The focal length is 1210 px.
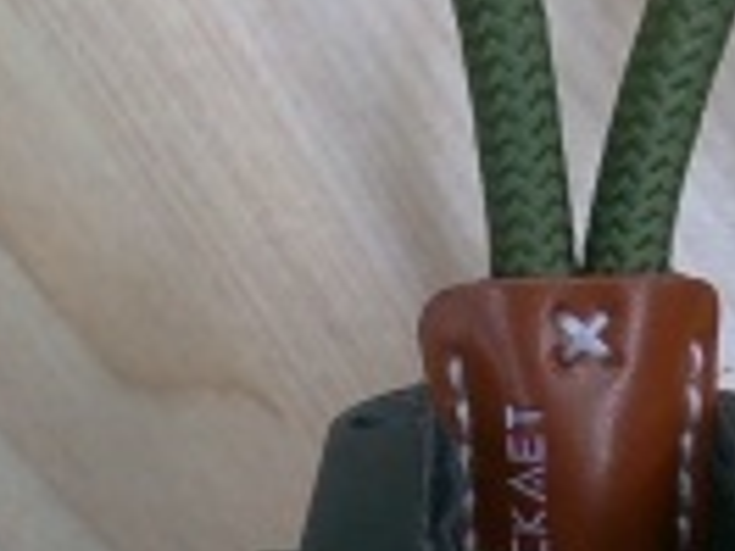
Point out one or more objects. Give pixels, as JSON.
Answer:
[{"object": "cord", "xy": [682, 69]}]

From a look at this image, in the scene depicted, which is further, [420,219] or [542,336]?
[420,219]

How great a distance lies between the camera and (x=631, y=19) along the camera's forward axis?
0.15 meters

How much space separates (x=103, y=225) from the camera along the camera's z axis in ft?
0.48

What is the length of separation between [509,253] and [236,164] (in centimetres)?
5.6

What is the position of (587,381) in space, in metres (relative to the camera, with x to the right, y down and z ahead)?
(0.017, 0.008, 0.093)

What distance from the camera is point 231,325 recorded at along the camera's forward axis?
145mm

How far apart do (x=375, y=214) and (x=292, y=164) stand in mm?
11

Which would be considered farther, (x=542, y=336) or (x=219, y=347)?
(x=219, y=347)

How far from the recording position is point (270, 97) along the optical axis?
0.481 feet

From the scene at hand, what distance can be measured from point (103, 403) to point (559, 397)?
69 mm

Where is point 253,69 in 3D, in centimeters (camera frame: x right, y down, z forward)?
(-1.3, -2.4, 14.7)

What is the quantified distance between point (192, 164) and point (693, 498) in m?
0.08

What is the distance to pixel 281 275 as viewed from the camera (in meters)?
0.14

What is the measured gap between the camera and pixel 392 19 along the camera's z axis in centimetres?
14.7

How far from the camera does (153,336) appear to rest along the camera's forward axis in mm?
145

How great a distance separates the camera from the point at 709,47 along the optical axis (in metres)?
0.10
